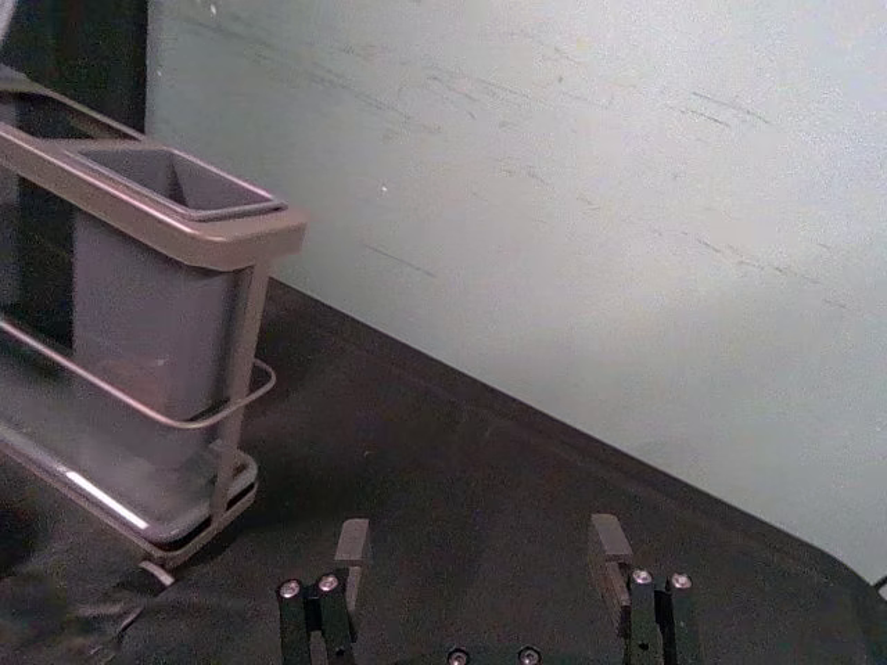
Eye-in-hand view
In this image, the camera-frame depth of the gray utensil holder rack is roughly 20 cm.
